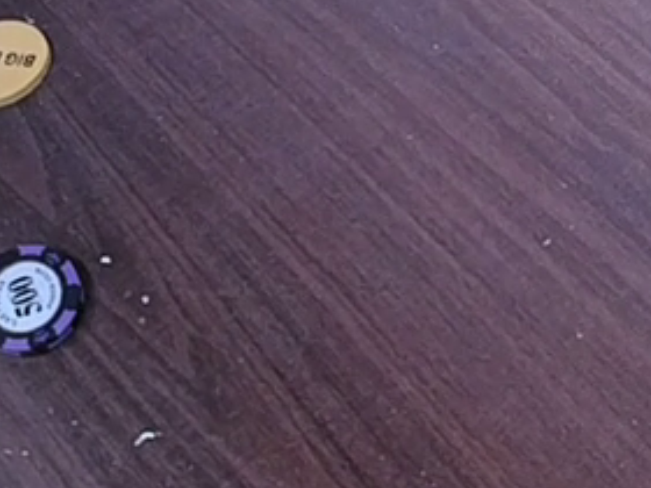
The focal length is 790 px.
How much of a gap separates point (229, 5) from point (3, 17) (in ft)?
0.334

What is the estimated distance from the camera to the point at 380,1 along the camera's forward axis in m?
0.343

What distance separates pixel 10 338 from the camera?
24.9 centimetres

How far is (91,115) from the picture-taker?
0.302m

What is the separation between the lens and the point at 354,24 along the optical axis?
1.097 feet

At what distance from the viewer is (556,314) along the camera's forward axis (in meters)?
0.276

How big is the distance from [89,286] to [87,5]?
0.462 ft

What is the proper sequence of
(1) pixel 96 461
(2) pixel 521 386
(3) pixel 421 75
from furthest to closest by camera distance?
(3) pixel 421 75 → (2) pixel 521 386 → (1) pixel 96 461

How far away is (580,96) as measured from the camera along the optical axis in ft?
1.070

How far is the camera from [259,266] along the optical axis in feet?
0.903

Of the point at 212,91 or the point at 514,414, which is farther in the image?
the point at 212,91

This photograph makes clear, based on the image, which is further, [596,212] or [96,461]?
[596,212]

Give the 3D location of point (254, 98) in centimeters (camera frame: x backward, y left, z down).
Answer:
(-31.1, 2.7, -5.8)

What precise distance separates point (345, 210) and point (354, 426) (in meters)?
0.080

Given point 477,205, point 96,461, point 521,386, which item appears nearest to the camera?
point 96,461

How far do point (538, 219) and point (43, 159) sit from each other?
0.191m

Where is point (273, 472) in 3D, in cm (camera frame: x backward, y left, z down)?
(-24.1, 1.6, 7.2)

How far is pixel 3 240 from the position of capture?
0.272 m

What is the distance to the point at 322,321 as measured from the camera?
26.8cm

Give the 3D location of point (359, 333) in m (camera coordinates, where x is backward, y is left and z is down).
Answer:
(-0.266, -0.011, 0.030)

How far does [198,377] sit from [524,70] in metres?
0.190

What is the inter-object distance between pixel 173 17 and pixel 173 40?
1.4cm
